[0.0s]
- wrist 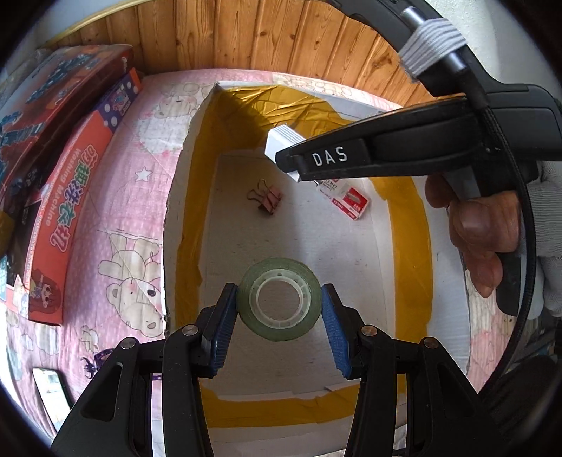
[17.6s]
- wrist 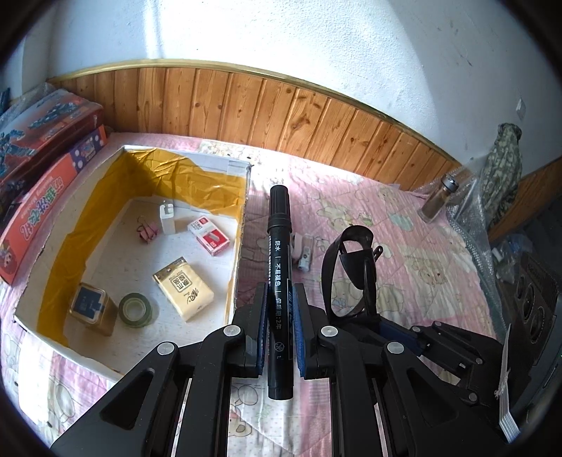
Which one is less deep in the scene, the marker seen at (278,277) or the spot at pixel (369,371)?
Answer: the spot at pixel (369,371)
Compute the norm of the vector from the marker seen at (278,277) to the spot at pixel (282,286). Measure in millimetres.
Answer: 5 mm
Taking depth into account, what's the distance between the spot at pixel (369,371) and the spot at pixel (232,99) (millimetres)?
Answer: 622 mm
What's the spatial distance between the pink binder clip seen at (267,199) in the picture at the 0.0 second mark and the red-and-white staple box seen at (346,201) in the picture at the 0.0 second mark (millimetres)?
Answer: 104 mm
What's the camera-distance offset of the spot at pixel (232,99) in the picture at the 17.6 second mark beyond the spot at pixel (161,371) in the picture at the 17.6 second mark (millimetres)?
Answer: 446 mm
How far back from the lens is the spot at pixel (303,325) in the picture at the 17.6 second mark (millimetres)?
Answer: 85 mm
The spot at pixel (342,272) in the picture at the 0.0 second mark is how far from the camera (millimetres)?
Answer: 251 mm
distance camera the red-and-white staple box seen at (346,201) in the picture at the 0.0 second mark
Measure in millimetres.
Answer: 274 mm
